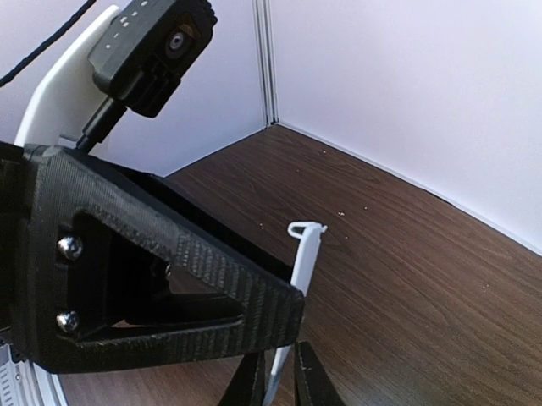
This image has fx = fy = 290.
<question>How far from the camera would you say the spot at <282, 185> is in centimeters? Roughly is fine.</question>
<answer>approximately 57 cm</answer>
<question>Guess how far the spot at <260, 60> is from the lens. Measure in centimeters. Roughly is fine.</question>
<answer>approximately 72 cm</answer>
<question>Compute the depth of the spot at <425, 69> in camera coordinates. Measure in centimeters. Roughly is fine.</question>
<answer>approximately 44 cm</answer>
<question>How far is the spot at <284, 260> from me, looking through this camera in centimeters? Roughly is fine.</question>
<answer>approximately 43 cm</answer>
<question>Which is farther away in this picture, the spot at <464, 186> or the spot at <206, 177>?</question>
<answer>the spot at <206, 177></answer>
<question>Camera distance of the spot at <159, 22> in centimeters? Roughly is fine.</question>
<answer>approximately 8 cm</answer>
